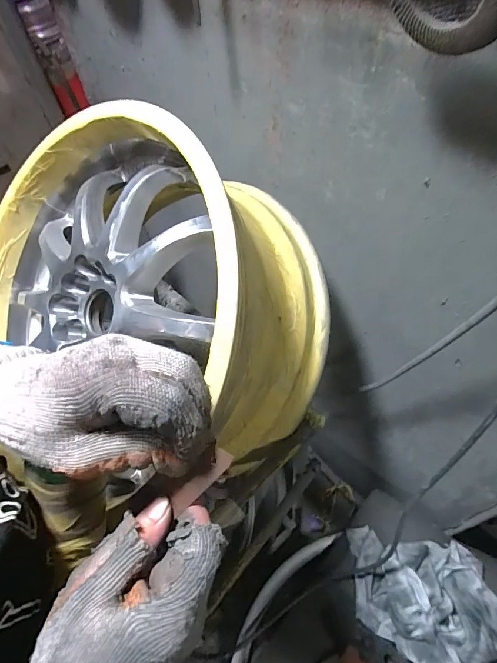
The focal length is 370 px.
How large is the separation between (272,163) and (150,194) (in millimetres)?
216

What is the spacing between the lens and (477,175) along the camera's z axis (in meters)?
0.34

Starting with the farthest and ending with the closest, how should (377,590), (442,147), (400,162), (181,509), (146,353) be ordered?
1. (377,590)
2. (400,162)
3. (442,147)
4. (181,509)
5. (146,353)

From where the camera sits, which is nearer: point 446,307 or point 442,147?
point 442,147

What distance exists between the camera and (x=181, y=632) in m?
0.20

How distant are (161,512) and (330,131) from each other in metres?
0.44

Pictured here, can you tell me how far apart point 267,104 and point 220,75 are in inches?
4.46

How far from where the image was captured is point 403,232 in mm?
446

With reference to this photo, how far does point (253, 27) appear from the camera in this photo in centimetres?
44.4

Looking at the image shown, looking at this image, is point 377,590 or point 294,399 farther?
point 377,590

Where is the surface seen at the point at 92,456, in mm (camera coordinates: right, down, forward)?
(-86, 68, 203)

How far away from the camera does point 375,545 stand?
642mm

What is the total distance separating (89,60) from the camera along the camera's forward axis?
75.0 cm

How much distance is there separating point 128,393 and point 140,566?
10.3 cm

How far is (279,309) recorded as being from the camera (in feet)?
1.40

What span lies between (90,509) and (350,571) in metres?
0.51

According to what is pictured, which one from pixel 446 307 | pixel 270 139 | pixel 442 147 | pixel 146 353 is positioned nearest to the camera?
pixel 146 353

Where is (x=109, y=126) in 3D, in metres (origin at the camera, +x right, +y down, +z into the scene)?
(-0.161, -0.240, 0.414)

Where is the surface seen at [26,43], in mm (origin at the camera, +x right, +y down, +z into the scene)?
(-720, -936, 1139)

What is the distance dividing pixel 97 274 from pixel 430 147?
1.323 feet

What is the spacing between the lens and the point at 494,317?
1.364ft

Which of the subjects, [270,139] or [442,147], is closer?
[442,147]

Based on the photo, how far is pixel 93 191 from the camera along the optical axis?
46.9cm
